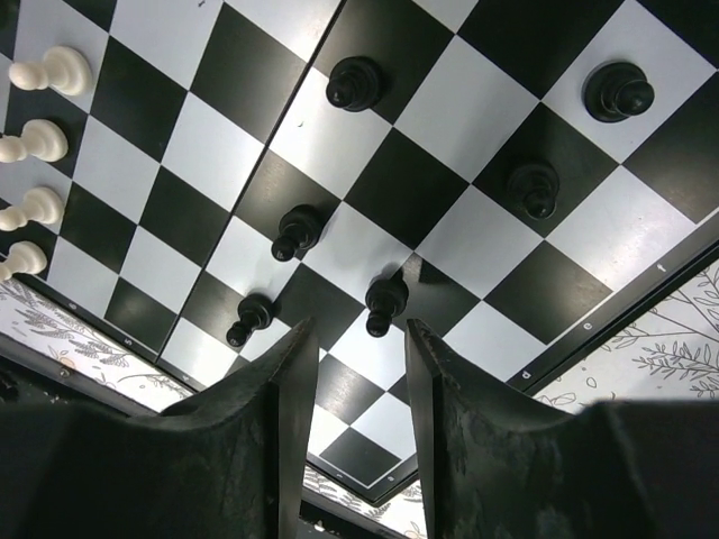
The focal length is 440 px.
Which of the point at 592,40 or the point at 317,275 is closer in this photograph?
the point at 592,40

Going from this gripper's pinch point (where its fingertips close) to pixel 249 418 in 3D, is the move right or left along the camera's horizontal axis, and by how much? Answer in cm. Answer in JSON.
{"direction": "left", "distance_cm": 1.7}

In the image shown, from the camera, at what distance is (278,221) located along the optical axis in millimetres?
167

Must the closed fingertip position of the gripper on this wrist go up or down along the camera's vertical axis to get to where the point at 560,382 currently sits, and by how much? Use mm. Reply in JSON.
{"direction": "down", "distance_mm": 29}

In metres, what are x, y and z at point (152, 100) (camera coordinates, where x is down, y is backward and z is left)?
(-0.062, -0.155, 0.075)

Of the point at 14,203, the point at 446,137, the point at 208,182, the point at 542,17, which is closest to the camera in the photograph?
the point at 542,17

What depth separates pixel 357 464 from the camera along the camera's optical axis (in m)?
0.23

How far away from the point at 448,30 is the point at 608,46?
44 millimetres

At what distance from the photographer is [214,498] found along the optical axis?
0.06 meters

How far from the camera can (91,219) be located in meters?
0.19

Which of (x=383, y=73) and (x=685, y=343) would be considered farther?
(x=685, y=343)

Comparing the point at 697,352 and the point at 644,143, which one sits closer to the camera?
the point at 644,143

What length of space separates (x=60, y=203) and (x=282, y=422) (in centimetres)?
15.9

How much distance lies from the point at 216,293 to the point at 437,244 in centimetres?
9.8

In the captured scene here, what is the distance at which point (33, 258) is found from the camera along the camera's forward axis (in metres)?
0.20

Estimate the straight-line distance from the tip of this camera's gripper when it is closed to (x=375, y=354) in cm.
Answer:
4.1

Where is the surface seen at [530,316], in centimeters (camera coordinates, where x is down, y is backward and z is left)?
(1.5, -16.3, -6.2)

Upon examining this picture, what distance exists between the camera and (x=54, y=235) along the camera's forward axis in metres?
0.20

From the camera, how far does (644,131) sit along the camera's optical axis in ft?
0.42

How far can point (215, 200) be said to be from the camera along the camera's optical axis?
168 millimetres

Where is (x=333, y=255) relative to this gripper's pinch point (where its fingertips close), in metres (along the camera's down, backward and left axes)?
(-0.027, -0.019, 0.010)

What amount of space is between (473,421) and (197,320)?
16.4 cm

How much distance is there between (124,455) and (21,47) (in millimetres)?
182

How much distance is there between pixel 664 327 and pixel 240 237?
0.17 meters

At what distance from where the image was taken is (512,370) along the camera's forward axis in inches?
6.93

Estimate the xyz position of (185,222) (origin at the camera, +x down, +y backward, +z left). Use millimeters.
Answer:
(-21, -176, 72)

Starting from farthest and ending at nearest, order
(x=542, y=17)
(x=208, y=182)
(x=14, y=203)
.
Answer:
(x=14, y=203) > (x=208, y=182) > (x=542, y=17)
